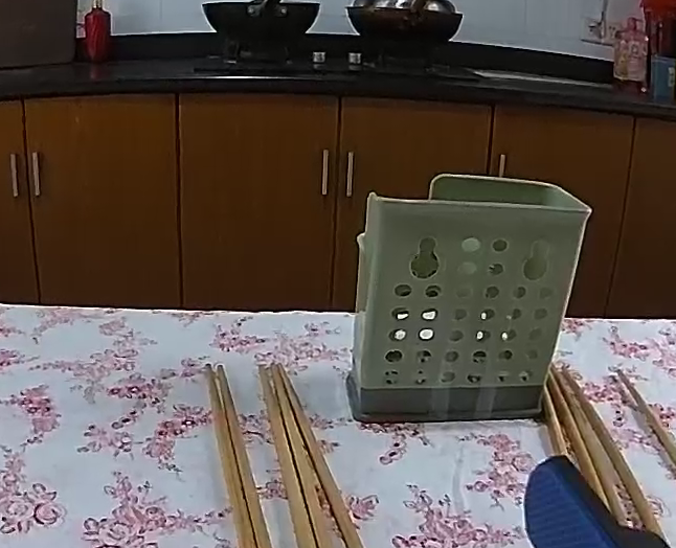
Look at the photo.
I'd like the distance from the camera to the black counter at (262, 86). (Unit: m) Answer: The black counter at (262, 86) is at a depth of 1.43 meters.
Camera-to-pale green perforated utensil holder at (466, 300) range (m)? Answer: The z-distance from the camera to the pale green perforated utensil holder at (466, 300) is 0.37 meters.
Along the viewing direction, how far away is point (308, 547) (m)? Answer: The depth of point (308, 547) is 0.28 meters.
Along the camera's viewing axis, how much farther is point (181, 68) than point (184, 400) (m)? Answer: Along the viewing axis, point (181, 68) lies beyond point (184, 400) by 1.14 meters.
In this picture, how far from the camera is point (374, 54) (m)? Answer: The photo places point (374, 54) at a depth of 1.70 meters.
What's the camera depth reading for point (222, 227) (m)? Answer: Point (222, 227) sits 1.53 meters from the camera.
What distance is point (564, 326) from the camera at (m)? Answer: In camera coordinates, point (564, 326) has a depth of 0.54 meters.
